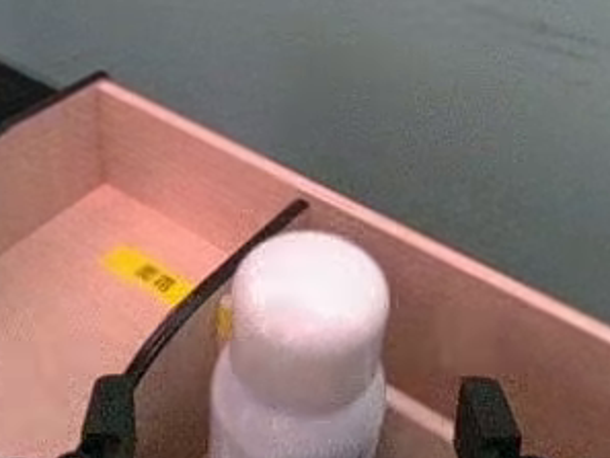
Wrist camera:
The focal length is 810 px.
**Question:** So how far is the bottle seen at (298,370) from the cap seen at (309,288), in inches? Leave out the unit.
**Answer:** 0.7

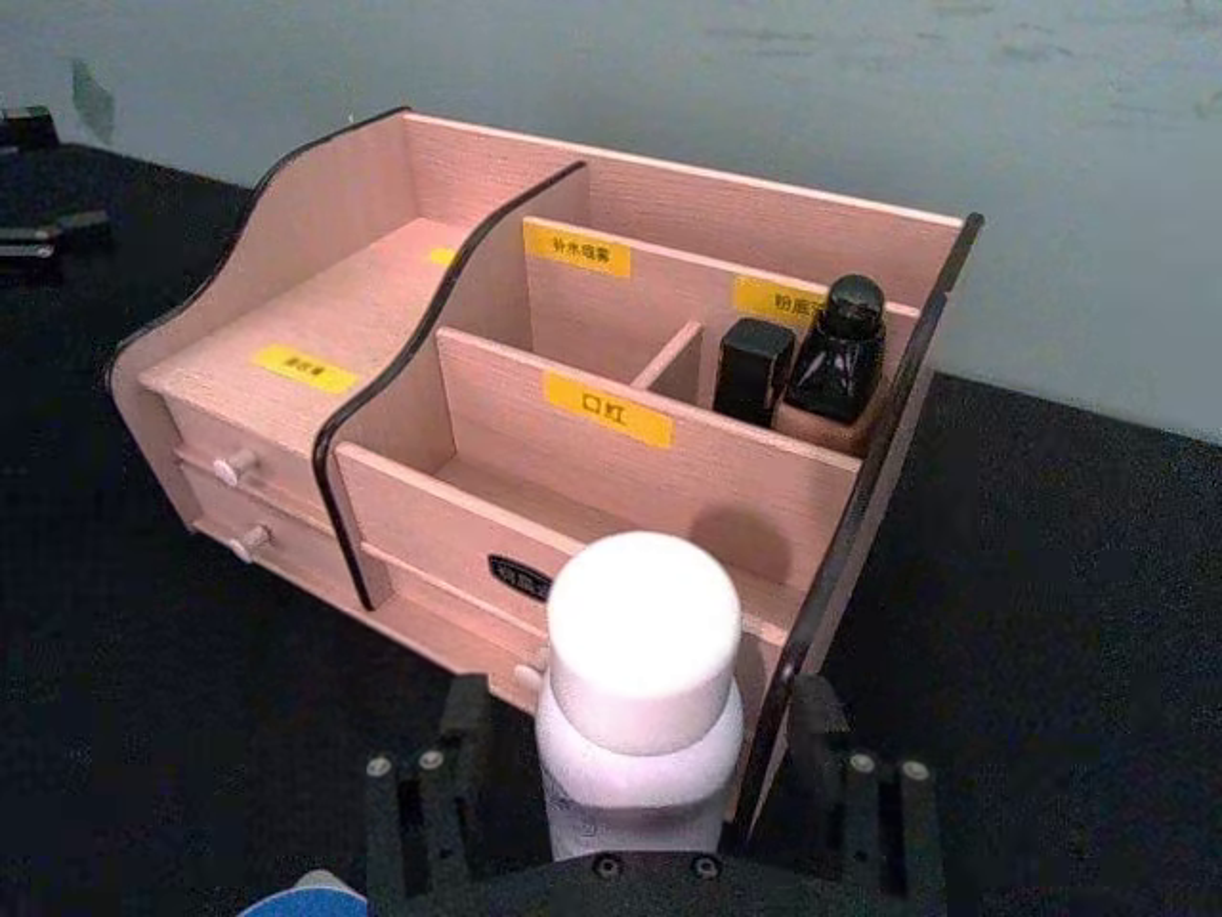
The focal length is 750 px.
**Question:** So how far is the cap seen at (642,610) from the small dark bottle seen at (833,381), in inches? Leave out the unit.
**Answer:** 4.9

